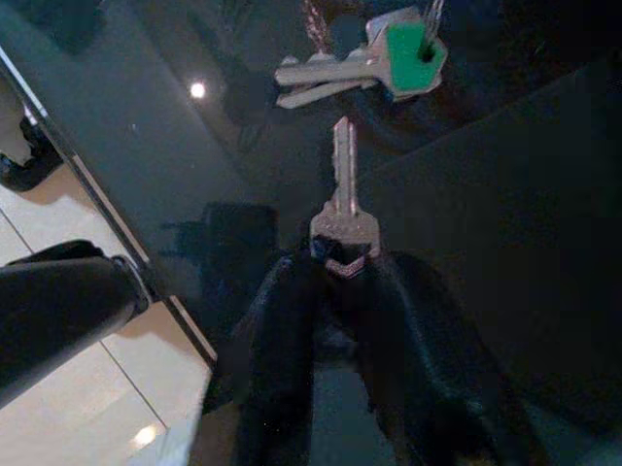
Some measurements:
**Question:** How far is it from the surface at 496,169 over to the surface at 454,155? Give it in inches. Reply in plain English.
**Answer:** Straight-line distance, the surface at 496,169 to the surface at 454,155: 0.7 inches.

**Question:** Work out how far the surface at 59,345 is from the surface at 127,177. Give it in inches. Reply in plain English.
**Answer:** The distance from the surface at 59,345 to the surface at 127,177 is 7.8 inches.

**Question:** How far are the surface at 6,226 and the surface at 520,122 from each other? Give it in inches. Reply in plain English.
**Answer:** Straight-line distance, the surface at 6,226 to the surface at 520,122: 34.1 inches.

